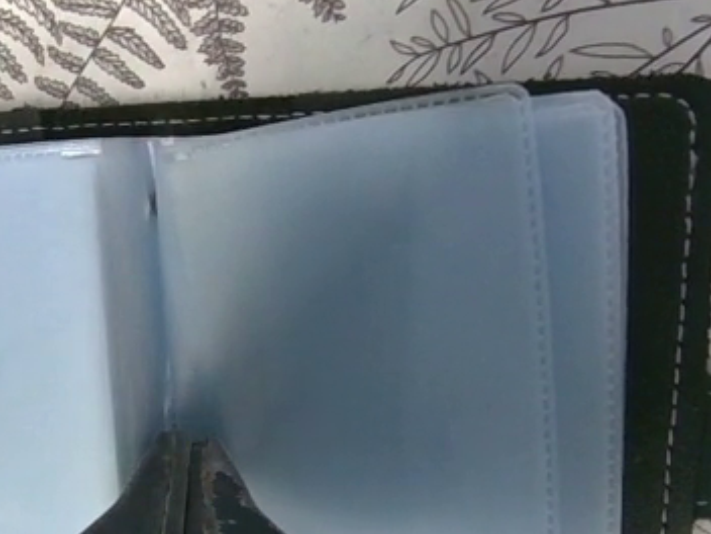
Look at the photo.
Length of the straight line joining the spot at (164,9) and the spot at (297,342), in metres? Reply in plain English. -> I get 0.057 m.
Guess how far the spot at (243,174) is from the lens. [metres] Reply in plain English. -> 0.136 m or so.
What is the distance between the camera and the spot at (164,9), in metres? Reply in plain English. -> The spot at (164,9) sits about 0.141 m away.
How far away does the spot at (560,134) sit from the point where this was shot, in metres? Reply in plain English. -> I'd estimate 0.125 m.
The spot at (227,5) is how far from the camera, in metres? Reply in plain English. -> Estimated at 0.139 m.
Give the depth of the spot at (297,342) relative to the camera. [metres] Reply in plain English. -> Roughly 0.136 m.
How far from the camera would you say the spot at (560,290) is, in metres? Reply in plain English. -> Looks like 0.127 m.
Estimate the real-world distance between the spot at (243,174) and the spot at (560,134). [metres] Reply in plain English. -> 0.045 m or so.
